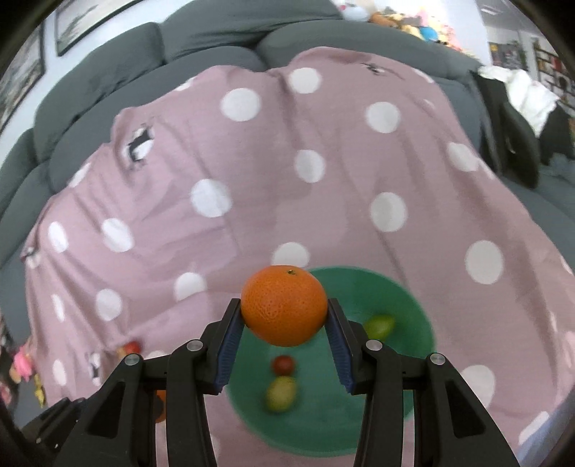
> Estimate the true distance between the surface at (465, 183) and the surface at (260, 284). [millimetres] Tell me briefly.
Looks like 365 mm.
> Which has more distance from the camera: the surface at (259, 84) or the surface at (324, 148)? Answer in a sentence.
The surface at (324, 148) is further.
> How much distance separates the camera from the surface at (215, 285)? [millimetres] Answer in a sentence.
That's 389 mm.
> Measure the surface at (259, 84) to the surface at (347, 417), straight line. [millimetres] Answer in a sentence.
My estimate is 506 mm.
